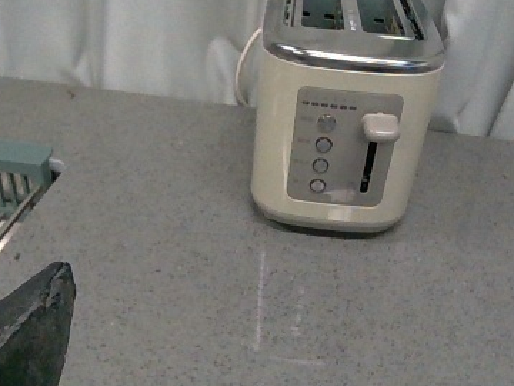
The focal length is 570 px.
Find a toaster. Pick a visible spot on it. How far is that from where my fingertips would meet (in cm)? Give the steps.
Where the fingertips would meet: at (310, 282), depth ≈ 10.2 cm
Toaster: at (353, 63), depth ≈ 43.5 cm
Ahead = object depth − fingertip depth = 43.5 − 10.2 = 33.3 cm
Right of the fingertips ≈ 6.7 cm
Down from the fingertips ≈ -10.6 cm
Distance = √(ahead² + right² + down²) = √(33.3² + 6.7² + (-10.6)²) = 35.6 cm
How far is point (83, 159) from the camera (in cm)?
63.3
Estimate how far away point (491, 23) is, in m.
0.64
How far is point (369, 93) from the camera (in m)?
0.45
